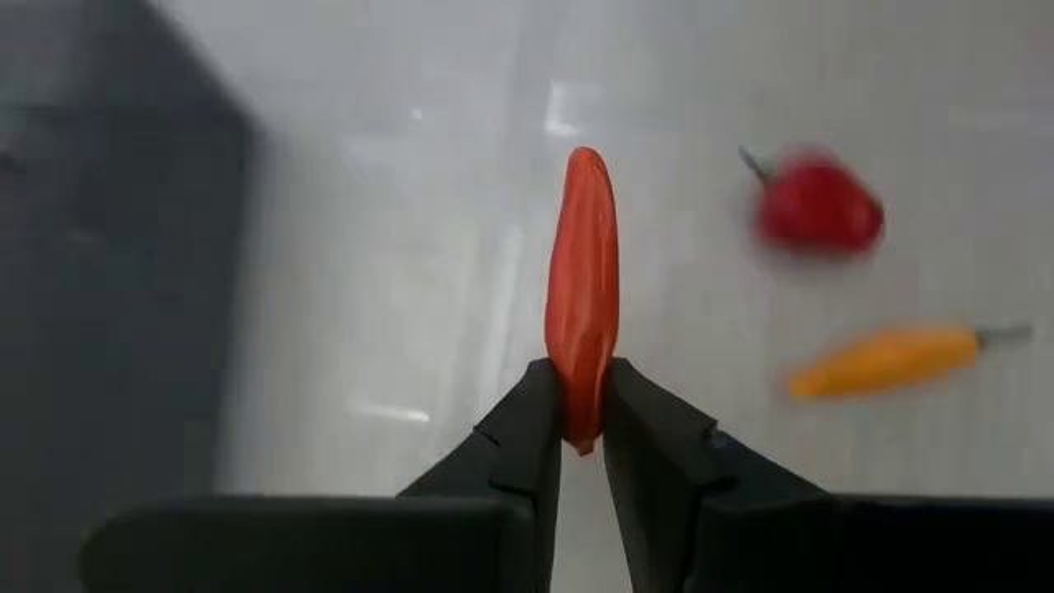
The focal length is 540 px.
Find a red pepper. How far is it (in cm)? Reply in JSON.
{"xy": [583, 269], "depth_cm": 9.9}
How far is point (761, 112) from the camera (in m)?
0.19
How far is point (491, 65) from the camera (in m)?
0.20
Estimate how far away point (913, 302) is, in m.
0.17
